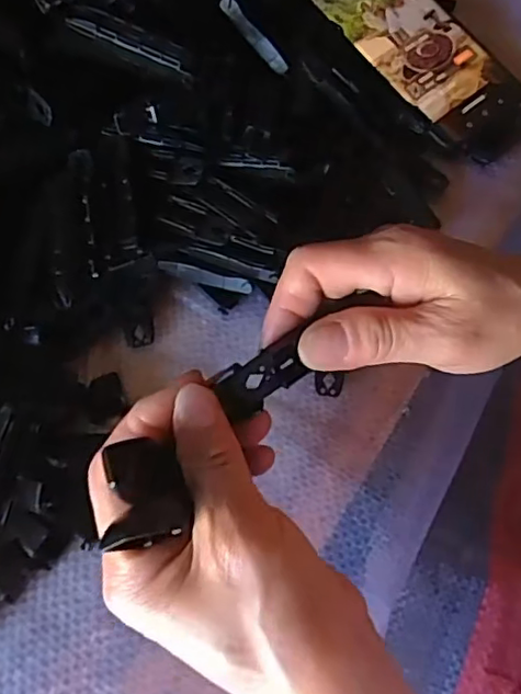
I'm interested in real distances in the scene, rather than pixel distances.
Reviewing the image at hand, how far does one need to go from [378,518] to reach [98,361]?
0.516ft

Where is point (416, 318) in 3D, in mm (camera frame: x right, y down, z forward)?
(58, -12, 227)

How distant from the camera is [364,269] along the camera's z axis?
0.751 ft

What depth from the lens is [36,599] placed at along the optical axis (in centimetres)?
29.5

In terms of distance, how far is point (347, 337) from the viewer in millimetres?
227

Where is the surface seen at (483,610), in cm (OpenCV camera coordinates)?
(11.7, 13.4, 33.5)

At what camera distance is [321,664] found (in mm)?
201

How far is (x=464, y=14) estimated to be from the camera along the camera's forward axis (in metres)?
0.405

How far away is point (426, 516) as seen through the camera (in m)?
0.298

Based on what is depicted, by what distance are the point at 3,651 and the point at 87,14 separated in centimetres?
27.9

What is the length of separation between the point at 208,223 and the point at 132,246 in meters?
0.039

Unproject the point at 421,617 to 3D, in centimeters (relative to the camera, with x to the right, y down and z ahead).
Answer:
(8.4, 13.5, 33.4)

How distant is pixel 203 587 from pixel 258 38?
27.1 centimetres

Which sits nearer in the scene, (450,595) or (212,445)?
(212,445)

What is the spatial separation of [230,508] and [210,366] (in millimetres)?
128

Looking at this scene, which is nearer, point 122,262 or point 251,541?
point 251,541

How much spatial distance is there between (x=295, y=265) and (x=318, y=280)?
0.010 meters

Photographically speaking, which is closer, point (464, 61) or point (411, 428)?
point (411, 428)

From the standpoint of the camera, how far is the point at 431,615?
0.334m

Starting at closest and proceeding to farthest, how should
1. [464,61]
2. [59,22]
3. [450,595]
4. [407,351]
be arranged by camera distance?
[407,351]
[59,22]
[450,595]
[464,61]

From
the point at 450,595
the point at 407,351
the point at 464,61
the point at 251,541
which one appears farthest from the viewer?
the point at 464,61

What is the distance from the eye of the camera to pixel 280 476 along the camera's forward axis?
0.303m

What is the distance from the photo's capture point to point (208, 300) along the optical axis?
13.40 inches
